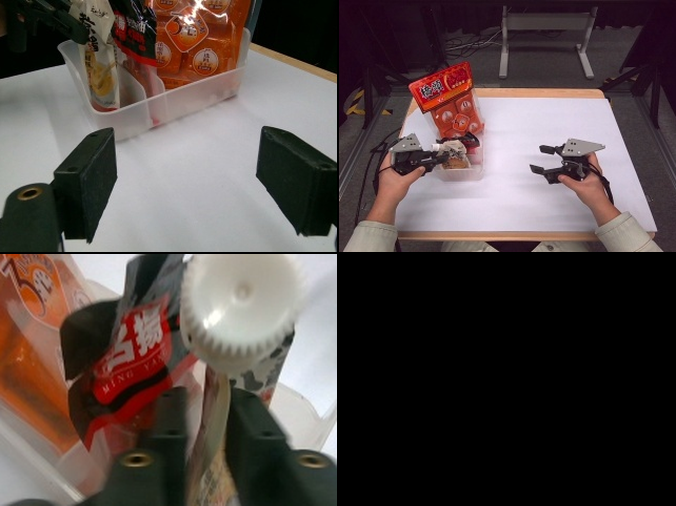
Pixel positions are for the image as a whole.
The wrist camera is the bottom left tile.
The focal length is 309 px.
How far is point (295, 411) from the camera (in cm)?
25.7
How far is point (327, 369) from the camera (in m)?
0.29
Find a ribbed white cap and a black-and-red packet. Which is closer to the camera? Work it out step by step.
Ribbed white cap: at (242, 307), depth ≈ 7.6 cm
Black-and-red packet: at (122, 359), depth ≈ 11.3 cm
Depths: 7.6 < 11.3
Closer to the camera: ribbed white cap
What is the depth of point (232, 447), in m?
0.10
